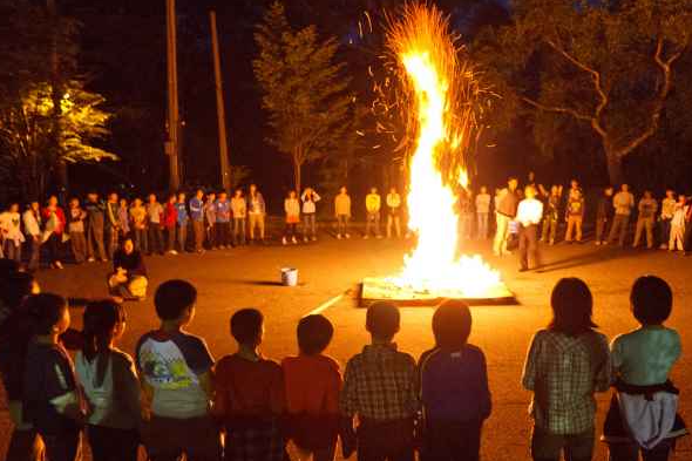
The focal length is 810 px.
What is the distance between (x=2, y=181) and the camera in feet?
88.0

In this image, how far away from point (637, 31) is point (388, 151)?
38.9 feet

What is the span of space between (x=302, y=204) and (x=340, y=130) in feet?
23.8

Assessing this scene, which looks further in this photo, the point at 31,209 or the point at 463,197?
the point at 463,197

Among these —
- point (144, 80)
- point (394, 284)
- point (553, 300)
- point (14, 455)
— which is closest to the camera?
point (553, 300)

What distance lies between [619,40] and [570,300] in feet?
75.2

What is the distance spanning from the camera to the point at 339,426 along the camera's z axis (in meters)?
5.19

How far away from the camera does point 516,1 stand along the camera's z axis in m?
26.7

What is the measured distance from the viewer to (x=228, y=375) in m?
5.02

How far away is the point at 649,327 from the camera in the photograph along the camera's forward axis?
16.0ft

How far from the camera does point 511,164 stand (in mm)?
40986

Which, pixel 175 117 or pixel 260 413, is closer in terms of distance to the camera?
pixel 260 413

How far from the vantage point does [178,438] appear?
5092 millimetres

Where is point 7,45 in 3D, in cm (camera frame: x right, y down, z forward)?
(-927, -508, 2364)

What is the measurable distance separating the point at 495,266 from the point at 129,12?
22.9 m

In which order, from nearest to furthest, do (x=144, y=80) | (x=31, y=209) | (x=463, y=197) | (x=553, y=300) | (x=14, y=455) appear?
(x=553, y=300), (x=14, y=455), (x=31, y=209), (x=463, y=197), (x=144, y=80)

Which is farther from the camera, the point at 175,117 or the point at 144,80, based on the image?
the point at 144,80

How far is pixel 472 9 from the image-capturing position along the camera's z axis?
33.2 metres

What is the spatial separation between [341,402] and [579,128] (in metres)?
28.9

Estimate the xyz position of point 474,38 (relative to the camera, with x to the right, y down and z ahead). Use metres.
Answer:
(5.08, -7.54, 32.03)

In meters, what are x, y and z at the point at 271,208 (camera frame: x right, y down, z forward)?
(-3.34, -0.99, 37.72)

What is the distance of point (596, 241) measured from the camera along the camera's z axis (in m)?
23.0

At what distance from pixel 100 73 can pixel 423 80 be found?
1673cm
